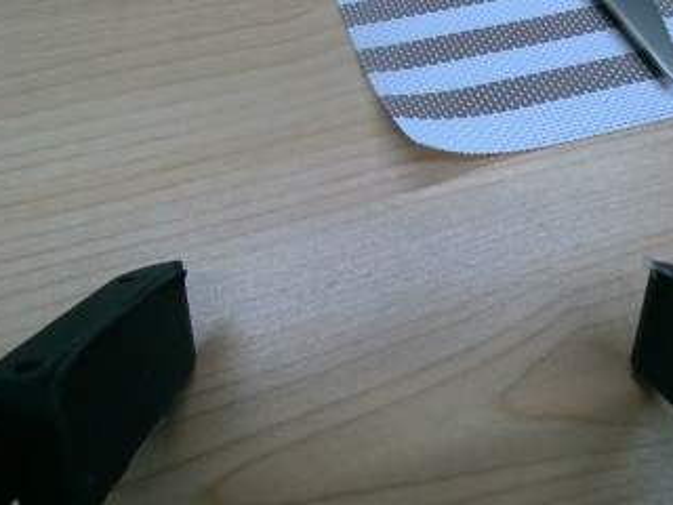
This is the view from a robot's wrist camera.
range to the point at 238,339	4.0 inches
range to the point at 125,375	2.7 inches
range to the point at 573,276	4.1 inches
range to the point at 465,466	3.4 inches
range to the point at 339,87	5.2 inches
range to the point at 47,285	4.4 inches
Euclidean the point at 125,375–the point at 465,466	2.5 inches
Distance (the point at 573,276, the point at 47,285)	4.8 inches
